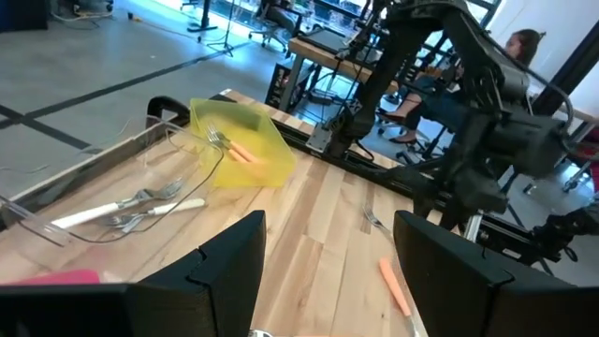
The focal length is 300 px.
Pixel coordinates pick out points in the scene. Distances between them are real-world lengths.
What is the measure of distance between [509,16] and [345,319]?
4888mm

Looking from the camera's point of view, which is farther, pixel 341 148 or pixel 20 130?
pixel 20 130

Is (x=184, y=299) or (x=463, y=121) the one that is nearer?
(x=184, y=299)

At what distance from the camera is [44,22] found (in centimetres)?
272.5

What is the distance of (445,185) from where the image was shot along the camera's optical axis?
1.496 ft

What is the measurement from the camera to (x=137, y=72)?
8.908ft

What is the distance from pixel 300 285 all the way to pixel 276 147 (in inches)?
13.15

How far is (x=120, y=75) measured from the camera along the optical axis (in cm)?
258.1

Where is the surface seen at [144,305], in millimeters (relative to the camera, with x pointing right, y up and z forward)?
(-20, -17, 38)

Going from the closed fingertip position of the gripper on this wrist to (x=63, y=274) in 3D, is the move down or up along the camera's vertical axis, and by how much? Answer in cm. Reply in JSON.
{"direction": "down", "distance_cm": 8.6}

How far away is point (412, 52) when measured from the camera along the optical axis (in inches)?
24.49

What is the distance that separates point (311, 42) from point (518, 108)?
190.7 cm

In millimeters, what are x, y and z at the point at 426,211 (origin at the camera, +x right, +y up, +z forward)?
(196, -63, 479)

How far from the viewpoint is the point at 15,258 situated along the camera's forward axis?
1.183ft

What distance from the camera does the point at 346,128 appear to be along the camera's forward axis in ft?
2.46

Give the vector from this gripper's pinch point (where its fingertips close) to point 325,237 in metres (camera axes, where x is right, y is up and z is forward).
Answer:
(0.033, -0.106, 0.466)

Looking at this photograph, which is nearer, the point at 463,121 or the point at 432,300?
the point at 432,300

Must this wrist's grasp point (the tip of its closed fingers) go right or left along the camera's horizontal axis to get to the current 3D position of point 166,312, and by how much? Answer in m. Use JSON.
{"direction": "left", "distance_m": 0.030}

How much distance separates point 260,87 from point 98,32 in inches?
69.22

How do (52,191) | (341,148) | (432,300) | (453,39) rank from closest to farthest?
(432,300) → (52,191) → (453,39) → (341,148)

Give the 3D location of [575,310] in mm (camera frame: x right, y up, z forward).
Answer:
(39, -20, 43)

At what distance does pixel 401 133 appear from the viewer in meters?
3.29

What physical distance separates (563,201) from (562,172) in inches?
17.49

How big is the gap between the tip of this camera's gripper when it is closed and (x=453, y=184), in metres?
0.40

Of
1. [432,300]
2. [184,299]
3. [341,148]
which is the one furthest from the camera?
[341,148]

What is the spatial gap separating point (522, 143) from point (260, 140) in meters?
0.56

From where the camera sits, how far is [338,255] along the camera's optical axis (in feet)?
1.80
